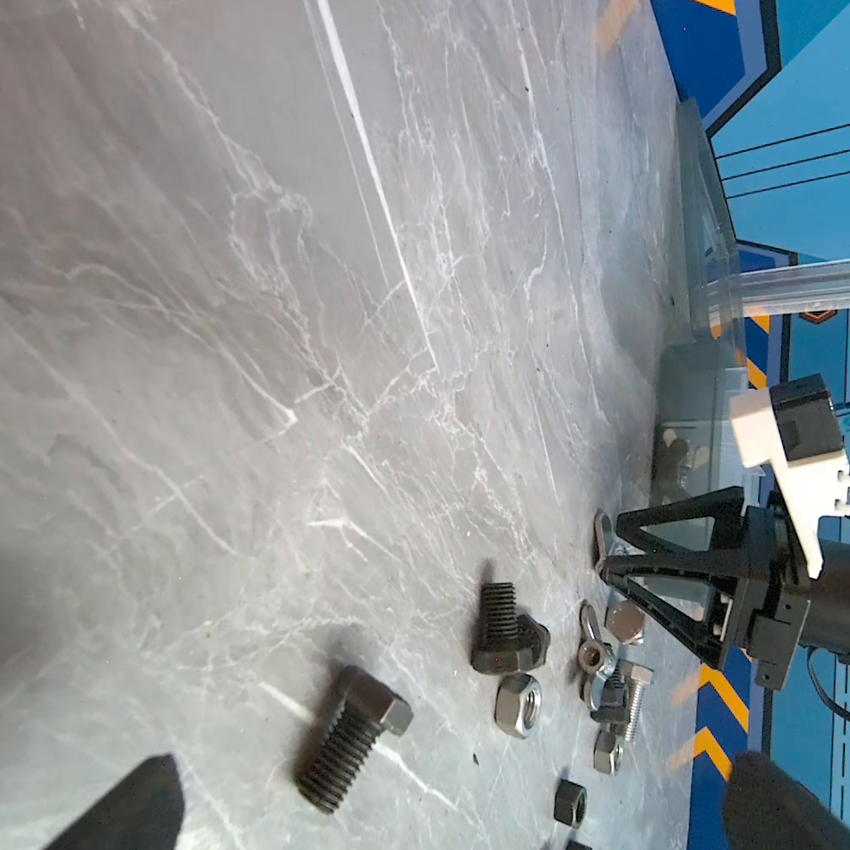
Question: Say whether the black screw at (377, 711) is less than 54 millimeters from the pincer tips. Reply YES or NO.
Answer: NO.

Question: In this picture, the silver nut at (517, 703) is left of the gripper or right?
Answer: I'm going with right.

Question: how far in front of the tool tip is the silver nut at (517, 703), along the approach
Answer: 11.9 centimeters forward.

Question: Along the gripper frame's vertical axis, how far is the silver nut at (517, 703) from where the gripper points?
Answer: The gripper's vertical error to the silver nut at (517, 703), expressed in its own frame, is 11.5 centimeters down.

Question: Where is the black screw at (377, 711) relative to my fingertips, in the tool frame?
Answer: Shift 2.1 centimeters left, 4.1 centimeters down and 5.2 centimeters forward.

